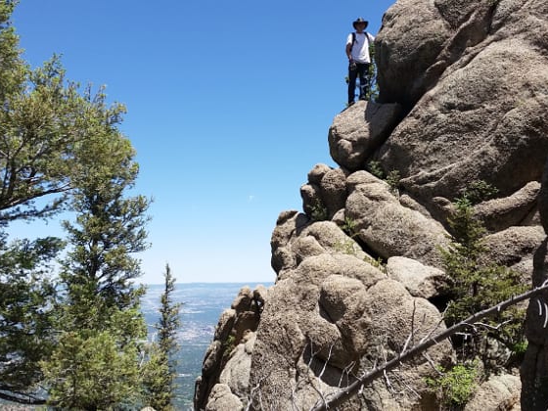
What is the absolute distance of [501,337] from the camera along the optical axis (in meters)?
12.4

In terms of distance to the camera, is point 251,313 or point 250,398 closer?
point 250,398

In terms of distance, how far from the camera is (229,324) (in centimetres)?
2384

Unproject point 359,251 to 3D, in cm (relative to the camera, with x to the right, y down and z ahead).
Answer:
(371, 201, 1823)

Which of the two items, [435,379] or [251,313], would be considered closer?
[435,379]

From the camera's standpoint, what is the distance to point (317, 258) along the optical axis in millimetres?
15206

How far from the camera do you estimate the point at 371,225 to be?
19119mm

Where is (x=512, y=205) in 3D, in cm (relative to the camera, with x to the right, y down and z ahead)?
(928, -2, 1643)

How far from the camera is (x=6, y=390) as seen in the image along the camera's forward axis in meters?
13.1

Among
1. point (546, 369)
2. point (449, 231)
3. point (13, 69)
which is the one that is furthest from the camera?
point (449, 231)

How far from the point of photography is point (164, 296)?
46.9 m

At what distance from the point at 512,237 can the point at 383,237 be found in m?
5.02

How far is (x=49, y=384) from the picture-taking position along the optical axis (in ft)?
41.5

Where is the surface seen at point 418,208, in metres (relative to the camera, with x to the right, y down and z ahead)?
(6.50, 0.16, 18.98)

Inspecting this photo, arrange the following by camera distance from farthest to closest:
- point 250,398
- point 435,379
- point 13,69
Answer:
point 13,69, point 435,379, point 250,398

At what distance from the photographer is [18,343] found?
41.8ft

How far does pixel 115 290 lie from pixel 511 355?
16884 millimetres

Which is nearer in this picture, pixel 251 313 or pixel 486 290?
pixel 486 290

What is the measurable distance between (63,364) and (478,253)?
13274 millimetres

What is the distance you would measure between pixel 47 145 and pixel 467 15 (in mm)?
19427

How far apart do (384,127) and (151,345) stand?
16.3 metres

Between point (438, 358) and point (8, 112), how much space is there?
13763mm

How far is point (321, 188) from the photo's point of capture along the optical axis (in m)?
23.4
